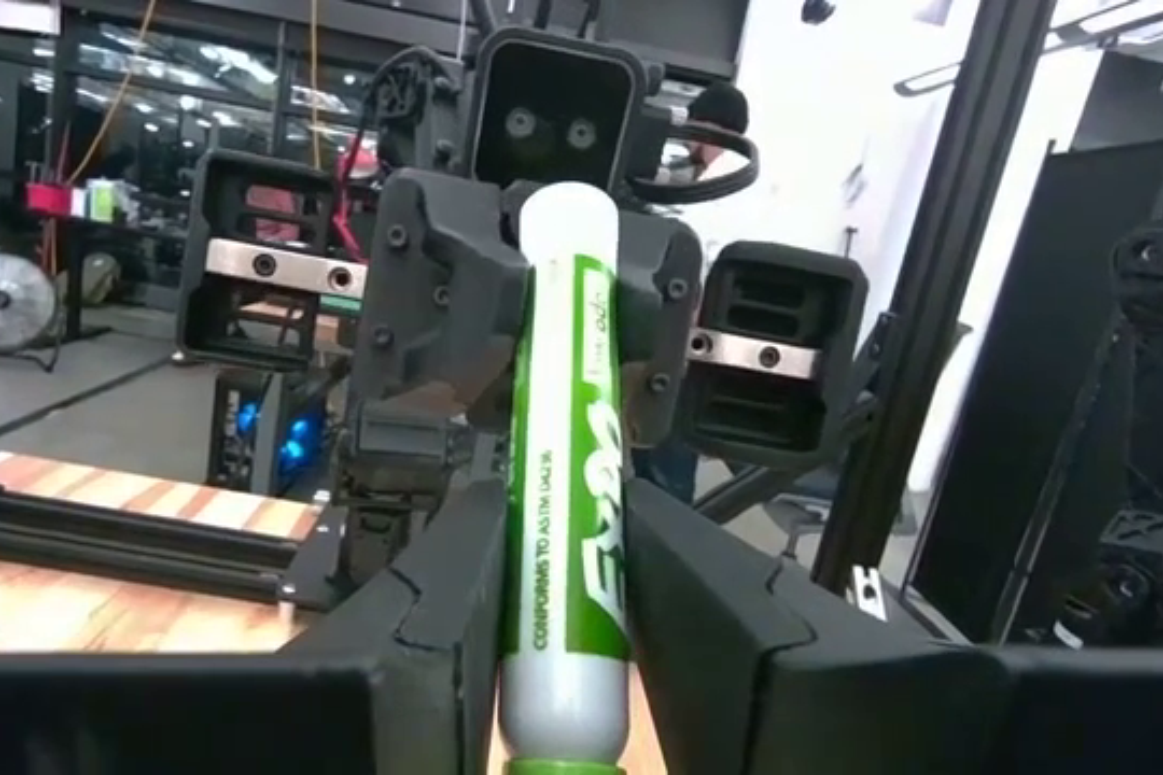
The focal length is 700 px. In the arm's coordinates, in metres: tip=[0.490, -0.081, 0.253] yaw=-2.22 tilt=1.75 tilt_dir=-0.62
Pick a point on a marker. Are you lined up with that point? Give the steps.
Marker: at (561, 431)
Spot straight below the gripper: (566, 515)
Offset right in the picture: about -0.004 m
Offset up in the picture: about -0.007 m, after correcting for the viewing angle (in raw pixels, the point is above the landing spot)
Picture right, in the arm's axes = (cos(yaw), sin(yaw)) = (cos(-2.22), sin(-2.22)) = (-0.605, -0.797)
Picture up, in the arm's axes = (-sin(yaw), cos(yaw)) = (0.797, -0.605)
Move = offset right * picture right + offset up * picture up = -0.004 * (-0.605, -0.797) + (-0.007) * (0.797, -0.605) = (-0.003, 0.007) m
Target = tip + move = (0.490, -0.081) + (-0.003, 0.007) = (0.487, -0.074) m
Distance to move = sqrt((-0.003)^2 + 0.007^2) = 0.008 m
Lined up (within 0.02 m)? 0.008 < 0.02, so yes
